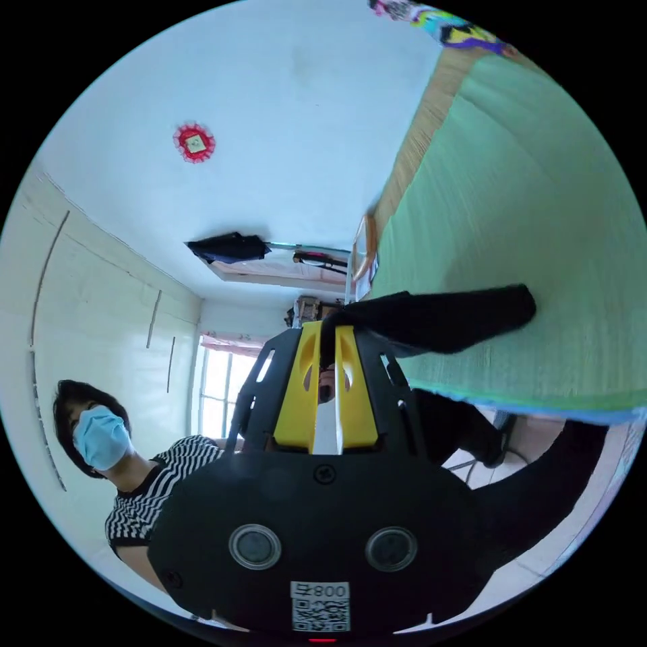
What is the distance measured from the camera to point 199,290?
3927mm

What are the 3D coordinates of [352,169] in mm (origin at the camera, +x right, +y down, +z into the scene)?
(176, -1133, 1061)

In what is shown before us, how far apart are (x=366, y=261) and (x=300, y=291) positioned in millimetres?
2302

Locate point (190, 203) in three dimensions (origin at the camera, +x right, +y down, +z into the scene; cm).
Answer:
(-136.4, -124.4, 134.2)

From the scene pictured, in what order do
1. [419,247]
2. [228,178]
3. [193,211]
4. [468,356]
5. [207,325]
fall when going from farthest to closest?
1. [207,325]
2. [193,211]
3. [228,178]
4. [419,247]
5. [468,356]

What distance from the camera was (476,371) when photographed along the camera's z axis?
39.6cm

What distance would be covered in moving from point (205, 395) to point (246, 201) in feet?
17.055

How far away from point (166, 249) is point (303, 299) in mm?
2640

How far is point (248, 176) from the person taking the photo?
112.6cm

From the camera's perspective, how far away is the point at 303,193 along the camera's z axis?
1.329m

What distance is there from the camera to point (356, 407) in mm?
70

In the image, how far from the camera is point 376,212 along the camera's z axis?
4.663ft

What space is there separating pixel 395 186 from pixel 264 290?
10.512 feet

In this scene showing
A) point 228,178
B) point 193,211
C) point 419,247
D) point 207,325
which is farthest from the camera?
point 207,325

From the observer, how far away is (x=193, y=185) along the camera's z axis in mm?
1114

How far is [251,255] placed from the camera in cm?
205.8

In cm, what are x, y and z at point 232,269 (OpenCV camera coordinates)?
(-169.8, -107.4, 306.1)

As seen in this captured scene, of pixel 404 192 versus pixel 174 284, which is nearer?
pixel 404 192

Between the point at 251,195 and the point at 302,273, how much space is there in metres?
1.794

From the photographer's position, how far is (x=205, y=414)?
456.0 cm

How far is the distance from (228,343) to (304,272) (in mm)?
2895

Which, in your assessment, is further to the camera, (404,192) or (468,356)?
(404,192)

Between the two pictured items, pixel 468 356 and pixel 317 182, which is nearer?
pixel 468 356
